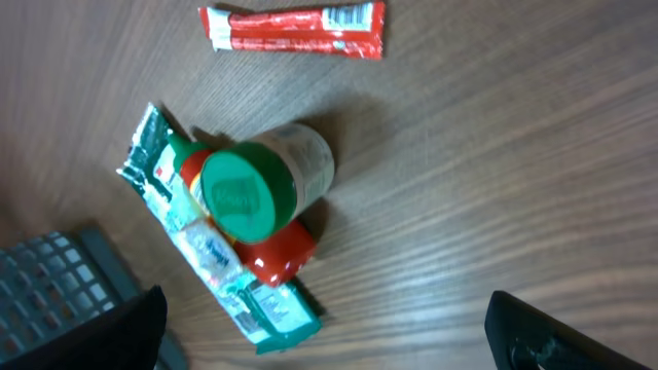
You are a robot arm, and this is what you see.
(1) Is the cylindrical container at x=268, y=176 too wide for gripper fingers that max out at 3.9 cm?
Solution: yes
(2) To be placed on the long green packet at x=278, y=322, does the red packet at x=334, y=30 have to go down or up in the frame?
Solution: down
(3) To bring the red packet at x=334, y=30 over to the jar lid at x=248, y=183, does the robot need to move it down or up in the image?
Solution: down
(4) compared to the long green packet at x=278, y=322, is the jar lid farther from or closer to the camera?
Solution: closer
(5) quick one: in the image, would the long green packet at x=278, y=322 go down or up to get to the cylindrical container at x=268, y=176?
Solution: up
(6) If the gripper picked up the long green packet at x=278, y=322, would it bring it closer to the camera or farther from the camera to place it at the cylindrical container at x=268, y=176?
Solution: closer
